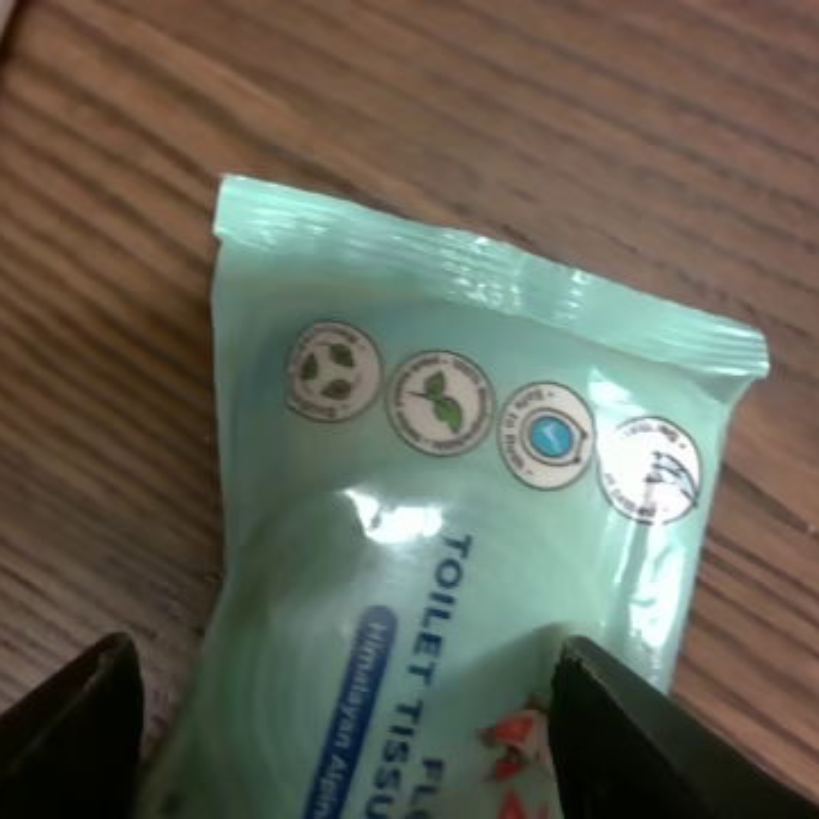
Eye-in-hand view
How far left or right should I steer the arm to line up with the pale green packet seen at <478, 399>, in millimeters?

Right: 18 mm.

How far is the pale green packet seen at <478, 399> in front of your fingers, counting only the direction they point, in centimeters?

~1.6 cm.

